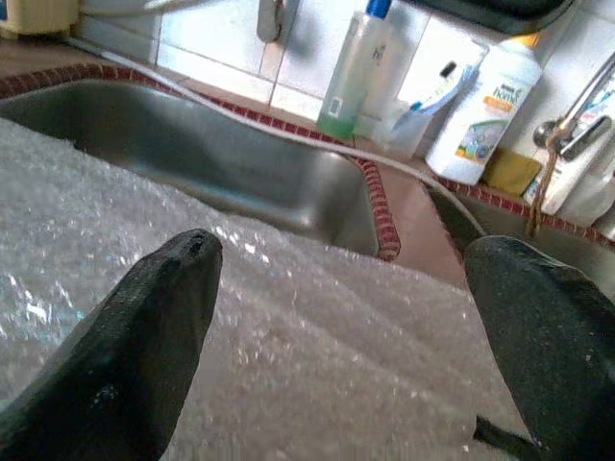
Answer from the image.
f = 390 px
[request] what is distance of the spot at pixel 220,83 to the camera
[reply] roughly 62 centimetres
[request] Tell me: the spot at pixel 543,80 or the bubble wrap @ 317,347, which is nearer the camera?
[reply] the bubble wrap @ 317,347
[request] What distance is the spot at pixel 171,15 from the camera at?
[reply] roughly 58 centimetres
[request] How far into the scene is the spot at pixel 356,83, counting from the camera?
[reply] roughly 55 centimetres
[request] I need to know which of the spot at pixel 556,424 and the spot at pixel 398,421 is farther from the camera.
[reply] the spot at pixel 398,421
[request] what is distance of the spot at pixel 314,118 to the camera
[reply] roughly 64 centimetres
